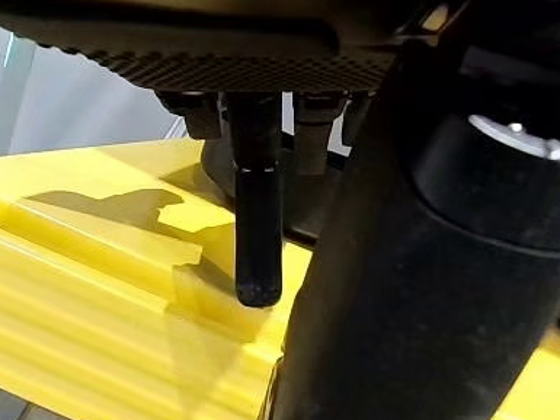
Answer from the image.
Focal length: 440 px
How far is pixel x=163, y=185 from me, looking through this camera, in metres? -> 0.214 metres
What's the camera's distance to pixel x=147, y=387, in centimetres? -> 13.8 centimetres
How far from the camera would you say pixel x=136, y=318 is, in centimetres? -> 13.4 centimetres
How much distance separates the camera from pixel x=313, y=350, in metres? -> 0.068 metres
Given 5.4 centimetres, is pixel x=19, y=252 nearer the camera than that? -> no
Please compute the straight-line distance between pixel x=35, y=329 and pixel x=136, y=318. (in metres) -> 0.031 metres
